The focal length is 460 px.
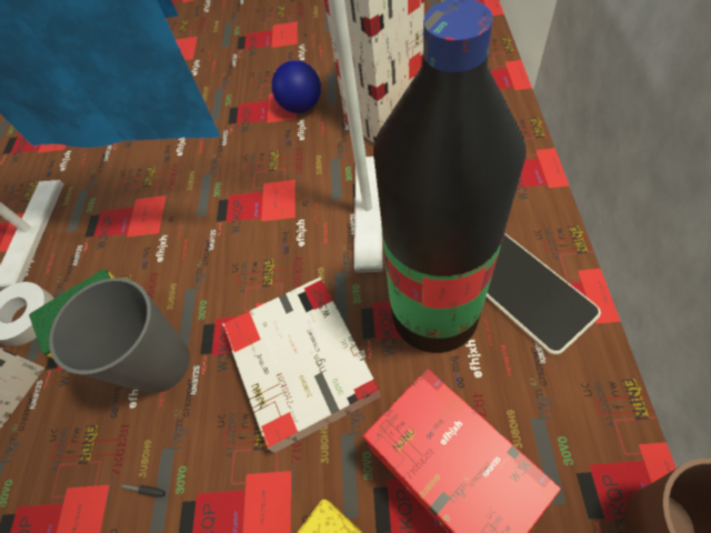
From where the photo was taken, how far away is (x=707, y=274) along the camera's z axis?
0.629 meters

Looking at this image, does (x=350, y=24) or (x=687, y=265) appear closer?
(x=350, y=24)

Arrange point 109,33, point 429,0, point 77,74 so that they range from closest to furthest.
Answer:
point 109,33, point 77,74, point 429,0

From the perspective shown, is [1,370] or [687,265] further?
[687,265]

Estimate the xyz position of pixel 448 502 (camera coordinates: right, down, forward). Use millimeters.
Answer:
(65, 164, 321)

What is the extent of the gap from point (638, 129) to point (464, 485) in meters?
0.693

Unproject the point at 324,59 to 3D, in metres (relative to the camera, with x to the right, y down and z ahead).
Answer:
(-0.046, -0.313, 0.696)

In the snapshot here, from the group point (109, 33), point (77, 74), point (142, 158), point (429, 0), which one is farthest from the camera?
point (429, 0)

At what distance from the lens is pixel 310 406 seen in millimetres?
408

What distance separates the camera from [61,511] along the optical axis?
1.360 feet

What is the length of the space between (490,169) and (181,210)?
1.459 feet

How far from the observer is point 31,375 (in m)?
0.476

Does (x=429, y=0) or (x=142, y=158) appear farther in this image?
(x=429, y=0)

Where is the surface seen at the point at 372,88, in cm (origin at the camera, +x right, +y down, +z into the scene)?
(1.9, -20.0, 51.6)

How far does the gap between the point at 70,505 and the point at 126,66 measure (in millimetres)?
385

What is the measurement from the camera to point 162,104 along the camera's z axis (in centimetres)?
38.7

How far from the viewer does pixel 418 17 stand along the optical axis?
485mm

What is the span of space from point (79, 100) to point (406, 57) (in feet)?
1.074

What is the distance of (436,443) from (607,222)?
73.4 centimetres

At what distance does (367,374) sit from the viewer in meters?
0.417

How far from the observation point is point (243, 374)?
0.431 meters

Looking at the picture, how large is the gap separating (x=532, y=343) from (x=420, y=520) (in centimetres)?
18.9

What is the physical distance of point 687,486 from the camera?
338 mm
